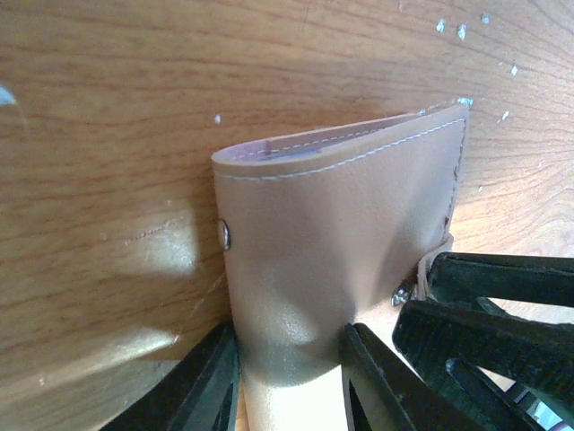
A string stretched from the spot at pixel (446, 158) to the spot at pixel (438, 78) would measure 0.03 m.
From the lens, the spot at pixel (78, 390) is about 0.08 m away.
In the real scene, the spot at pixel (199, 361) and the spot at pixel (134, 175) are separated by 0.04 m, point to point.
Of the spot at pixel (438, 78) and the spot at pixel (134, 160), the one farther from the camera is the spot at pixel (438, 78).
